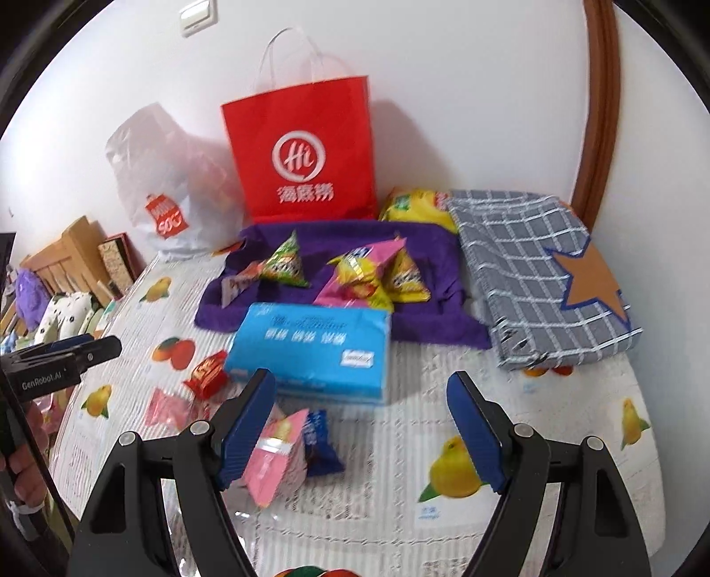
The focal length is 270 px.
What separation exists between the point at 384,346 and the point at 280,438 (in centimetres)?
11.9

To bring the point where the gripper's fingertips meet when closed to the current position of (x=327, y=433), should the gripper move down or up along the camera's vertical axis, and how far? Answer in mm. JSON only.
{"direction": "down", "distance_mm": 82}

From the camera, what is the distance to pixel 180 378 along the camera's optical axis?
0.286 meters

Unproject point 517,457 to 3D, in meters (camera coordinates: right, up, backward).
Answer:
(0.045, -0.045, -0.060)

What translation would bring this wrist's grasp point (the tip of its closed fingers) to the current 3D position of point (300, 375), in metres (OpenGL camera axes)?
(-0.054, -0.027, -0.098)

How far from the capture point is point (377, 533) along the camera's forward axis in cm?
16.7

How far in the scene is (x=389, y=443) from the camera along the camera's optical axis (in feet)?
0.752

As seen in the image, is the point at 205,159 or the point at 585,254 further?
the point at 205,159

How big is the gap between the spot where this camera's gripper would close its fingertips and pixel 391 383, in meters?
0.156

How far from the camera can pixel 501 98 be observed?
35.3 centimetres

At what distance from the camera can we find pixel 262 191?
1.370 ft

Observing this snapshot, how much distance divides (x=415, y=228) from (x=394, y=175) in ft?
0.489

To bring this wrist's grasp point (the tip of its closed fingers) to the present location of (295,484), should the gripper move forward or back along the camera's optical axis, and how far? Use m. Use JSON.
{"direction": "forward", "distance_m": 0.040}

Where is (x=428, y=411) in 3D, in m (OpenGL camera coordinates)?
(0.067, -0.108, -0.249)

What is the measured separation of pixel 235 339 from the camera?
0.830 ft

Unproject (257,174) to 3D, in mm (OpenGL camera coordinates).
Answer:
(-172, 212, -395)

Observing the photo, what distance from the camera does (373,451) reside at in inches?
8.85

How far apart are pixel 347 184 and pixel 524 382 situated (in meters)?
0.367

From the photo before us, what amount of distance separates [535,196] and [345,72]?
0.415m

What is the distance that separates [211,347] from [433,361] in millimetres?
279

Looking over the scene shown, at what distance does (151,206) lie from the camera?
379 millimetres

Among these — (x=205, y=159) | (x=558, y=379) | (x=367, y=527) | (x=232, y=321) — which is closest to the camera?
(x=367, y=527)

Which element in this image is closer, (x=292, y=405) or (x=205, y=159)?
(x=292, y=405)

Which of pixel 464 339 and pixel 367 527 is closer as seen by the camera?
pixel 367 527

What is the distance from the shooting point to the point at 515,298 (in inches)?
11.57

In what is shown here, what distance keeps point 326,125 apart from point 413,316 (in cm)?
28.9

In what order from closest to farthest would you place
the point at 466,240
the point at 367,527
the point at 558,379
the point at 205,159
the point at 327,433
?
the point at 367,527 < the point at 327,433 < the point at 558,379 < the point at 466,240 < the point at 205,159
